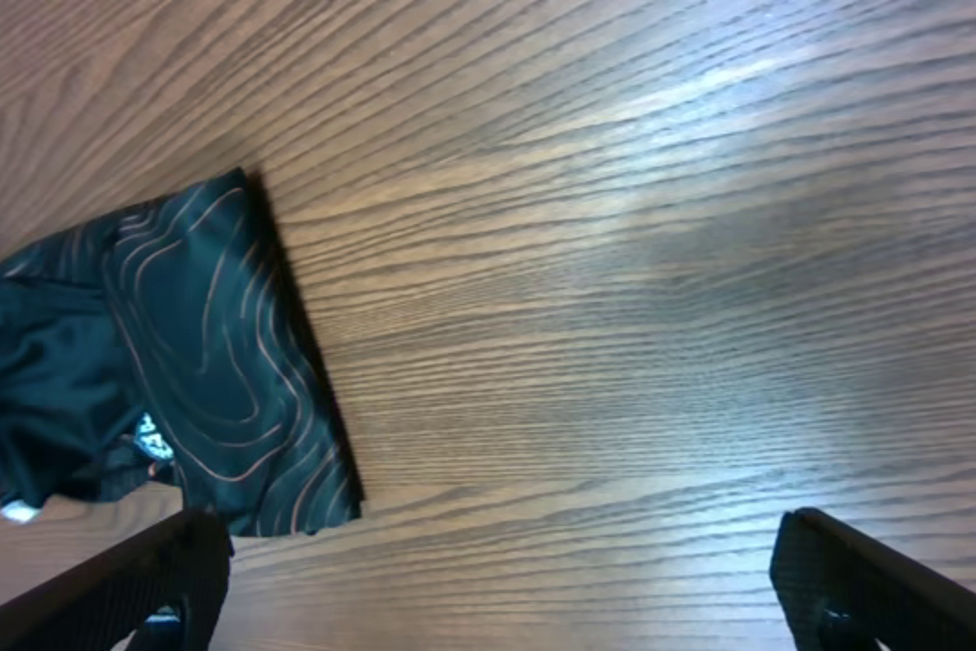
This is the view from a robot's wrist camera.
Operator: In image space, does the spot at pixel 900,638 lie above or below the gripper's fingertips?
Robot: Below
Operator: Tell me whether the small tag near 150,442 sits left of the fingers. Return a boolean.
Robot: True
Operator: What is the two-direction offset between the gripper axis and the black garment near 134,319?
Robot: Left 209mm and down 64mm
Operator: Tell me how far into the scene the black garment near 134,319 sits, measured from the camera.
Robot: 330mm
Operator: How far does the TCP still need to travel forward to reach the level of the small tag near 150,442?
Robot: 239mm
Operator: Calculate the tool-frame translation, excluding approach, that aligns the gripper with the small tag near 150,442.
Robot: Left 230mm and down 157mm
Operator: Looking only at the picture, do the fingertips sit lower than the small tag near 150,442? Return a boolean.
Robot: True
